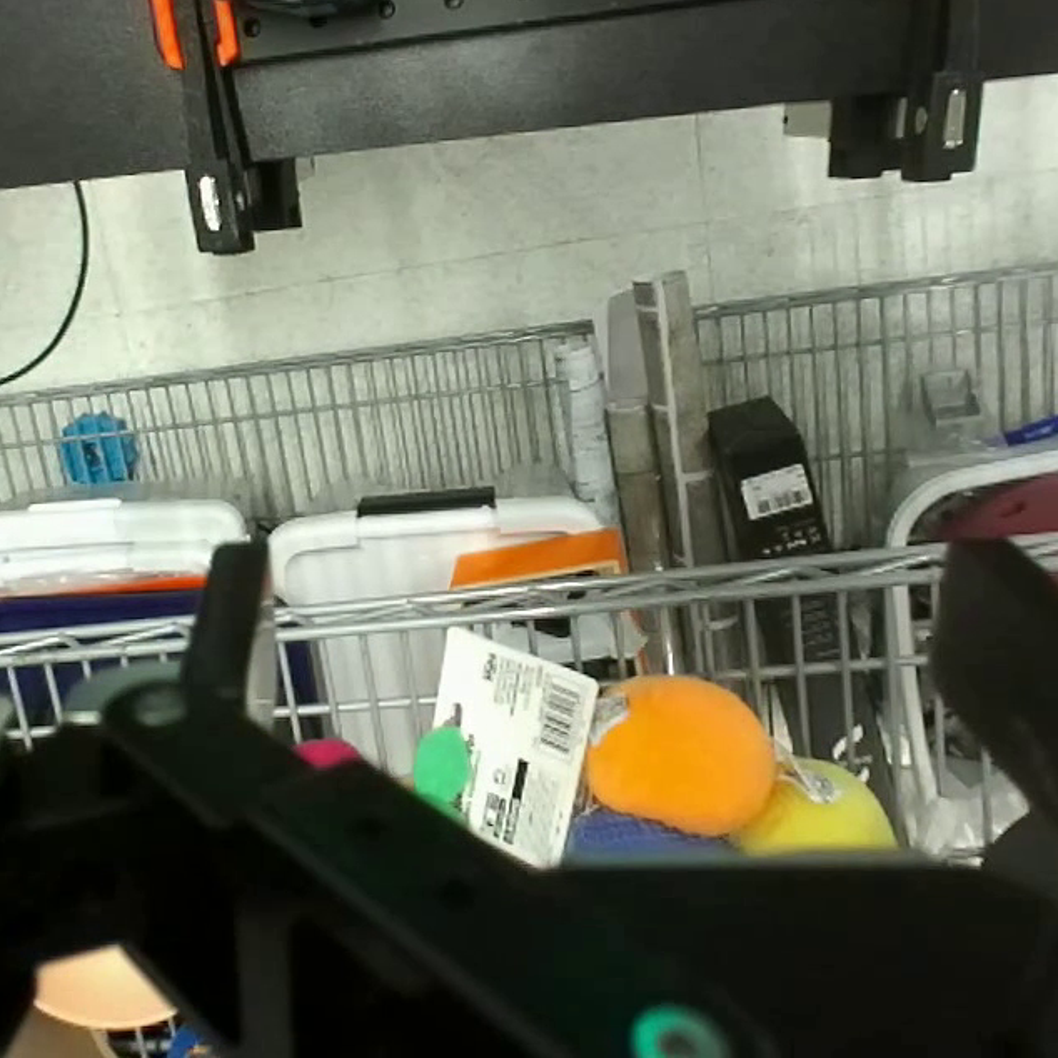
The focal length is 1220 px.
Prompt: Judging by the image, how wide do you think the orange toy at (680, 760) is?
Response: 7.7 cm

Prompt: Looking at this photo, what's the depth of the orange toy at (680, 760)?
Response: 52.9 cm

